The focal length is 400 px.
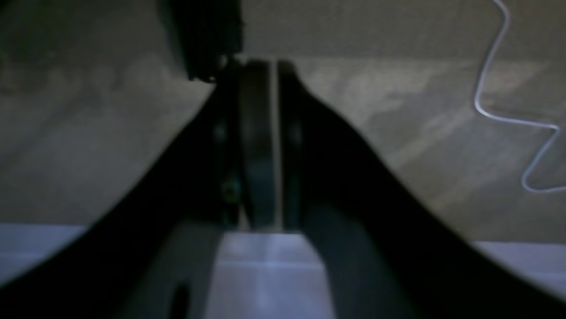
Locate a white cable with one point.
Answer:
(497,40)

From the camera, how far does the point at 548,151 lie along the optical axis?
93.3 centimetres

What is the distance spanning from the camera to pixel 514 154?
3.073 ft

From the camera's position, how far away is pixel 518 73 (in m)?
0.77

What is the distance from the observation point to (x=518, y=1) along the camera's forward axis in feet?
2.17

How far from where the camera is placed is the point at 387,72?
75.7cm

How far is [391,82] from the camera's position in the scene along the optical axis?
0.78 m
